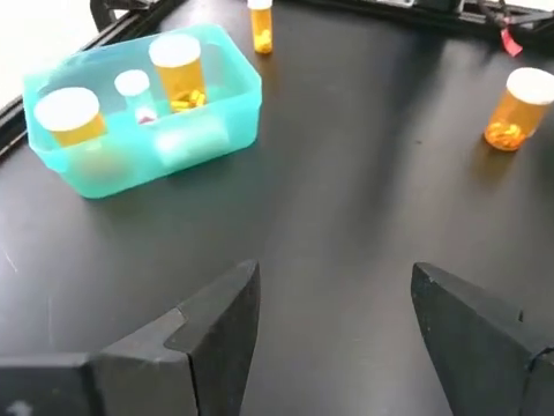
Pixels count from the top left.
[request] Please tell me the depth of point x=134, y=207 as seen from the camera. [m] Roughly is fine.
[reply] That's 0.33 m.
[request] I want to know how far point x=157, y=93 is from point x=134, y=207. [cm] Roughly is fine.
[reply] About 13 cm.
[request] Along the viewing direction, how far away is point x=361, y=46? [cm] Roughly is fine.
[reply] 46 cm or so.
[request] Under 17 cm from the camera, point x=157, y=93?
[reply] No
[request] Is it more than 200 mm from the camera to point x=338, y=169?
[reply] Yes
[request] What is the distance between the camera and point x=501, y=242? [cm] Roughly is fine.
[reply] About 29 cm from the camera.
